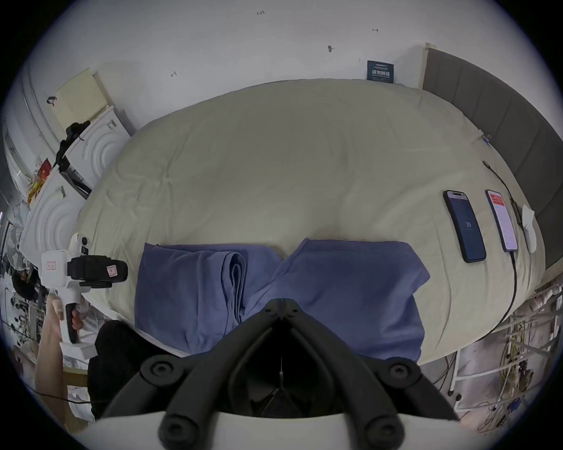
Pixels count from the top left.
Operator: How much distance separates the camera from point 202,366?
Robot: 4cm
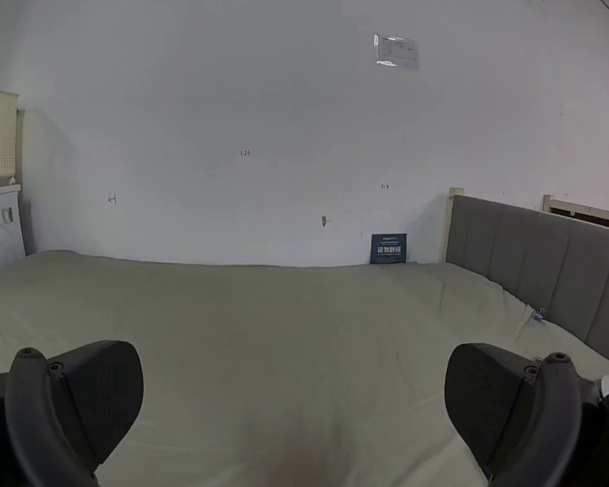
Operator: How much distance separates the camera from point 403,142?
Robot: 111cm
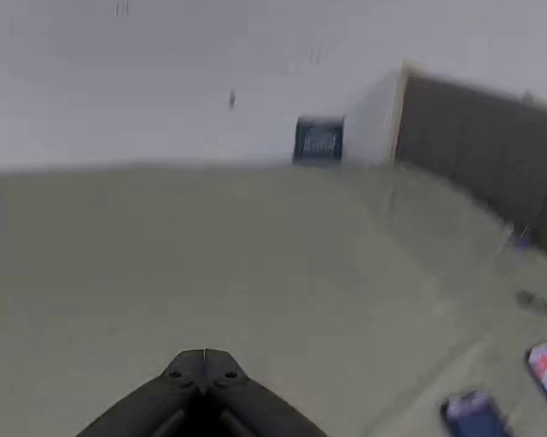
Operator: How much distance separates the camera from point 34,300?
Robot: 42cm
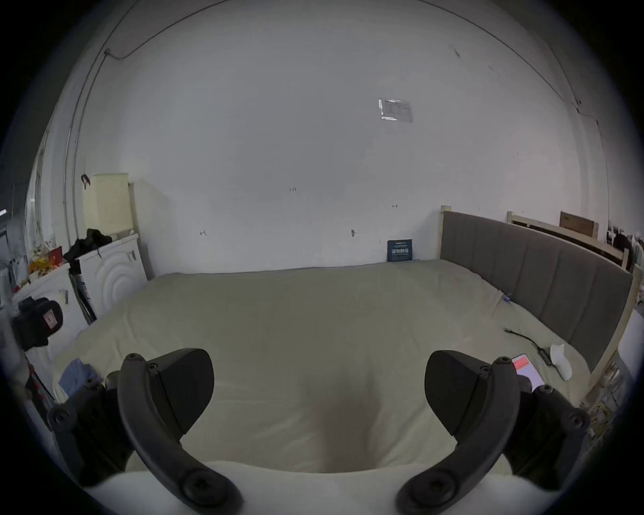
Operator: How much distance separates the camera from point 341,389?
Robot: 36cm
